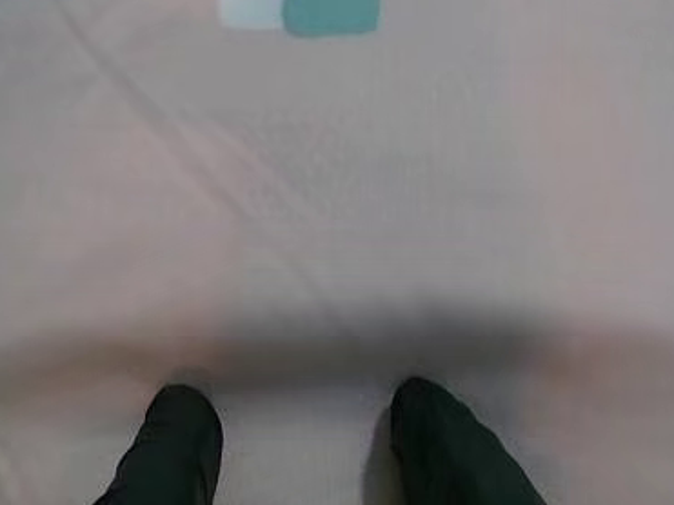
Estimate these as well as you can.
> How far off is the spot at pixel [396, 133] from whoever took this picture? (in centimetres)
12.1 centimetres
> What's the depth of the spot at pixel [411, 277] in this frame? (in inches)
4.2 inches
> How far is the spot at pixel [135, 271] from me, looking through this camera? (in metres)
0.108 metres
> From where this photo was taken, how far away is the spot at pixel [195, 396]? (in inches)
4.0 inches
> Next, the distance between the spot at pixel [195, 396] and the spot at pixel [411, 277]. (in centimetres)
3.5 centimetres
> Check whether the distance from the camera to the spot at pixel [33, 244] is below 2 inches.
no
